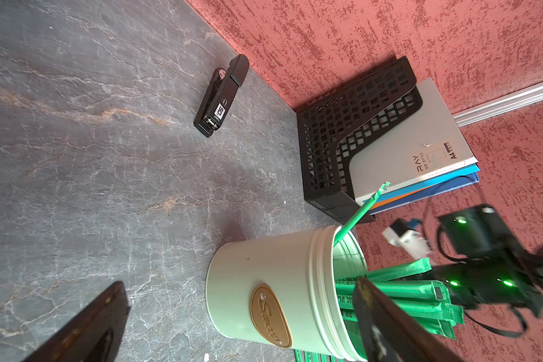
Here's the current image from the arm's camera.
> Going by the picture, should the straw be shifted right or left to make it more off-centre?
right
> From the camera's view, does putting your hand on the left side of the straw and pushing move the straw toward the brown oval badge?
no
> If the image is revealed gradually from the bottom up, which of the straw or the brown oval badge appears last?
the straw
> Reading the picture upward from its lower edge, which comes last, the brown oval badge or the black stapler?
the black stapler
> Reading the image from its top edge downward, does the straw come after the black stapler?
yes
